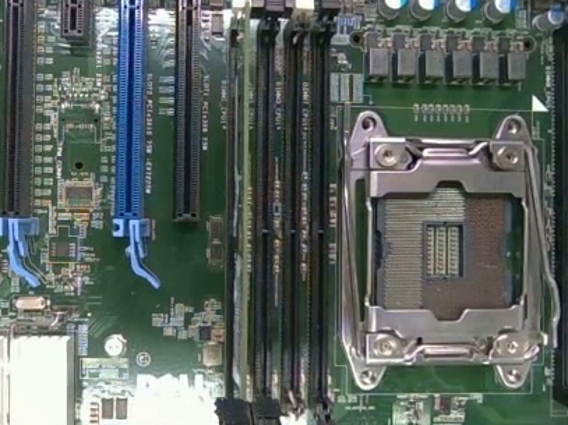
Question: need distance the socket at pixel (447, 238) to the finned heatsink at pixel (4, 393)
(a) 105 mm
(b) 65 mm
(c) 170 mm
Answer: c

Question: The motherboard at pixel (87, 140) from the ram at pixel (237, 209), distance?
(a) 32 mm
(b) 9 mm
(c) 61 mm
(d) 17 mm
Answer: c

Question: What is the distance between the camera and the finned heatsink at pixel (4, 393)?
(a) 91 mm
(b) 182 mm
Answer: b

